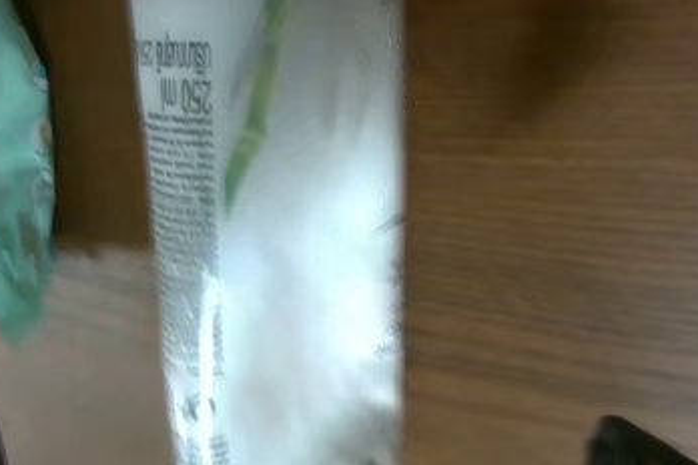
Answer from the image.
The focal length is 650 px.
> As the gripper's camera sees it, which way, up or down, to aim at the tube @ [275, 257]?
Up
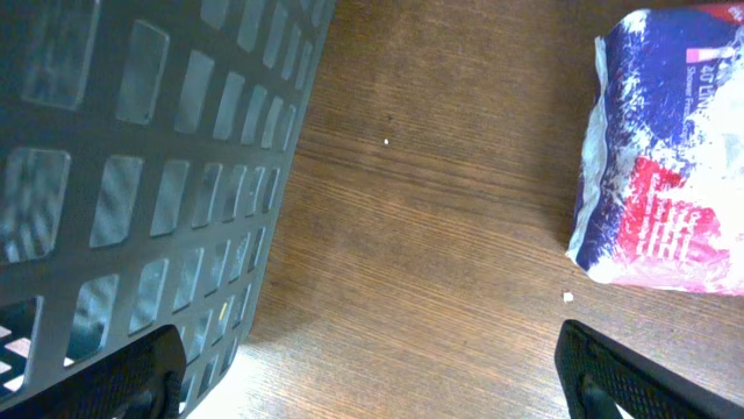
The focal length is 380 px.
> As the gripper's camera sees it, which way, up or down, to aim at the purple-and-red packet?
Up
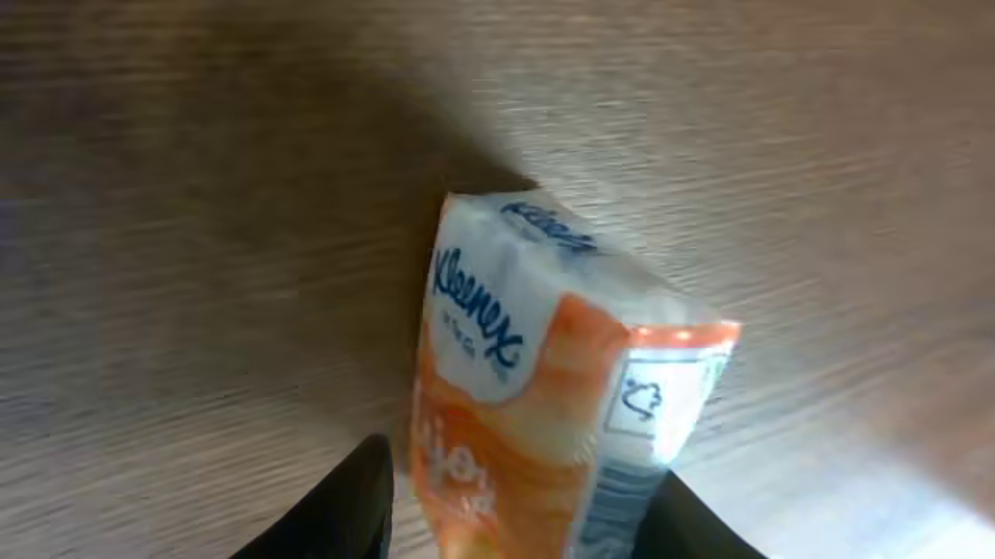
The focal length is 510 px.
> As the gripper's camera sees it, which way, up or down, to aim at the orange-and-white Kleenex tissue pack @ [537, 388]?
Up
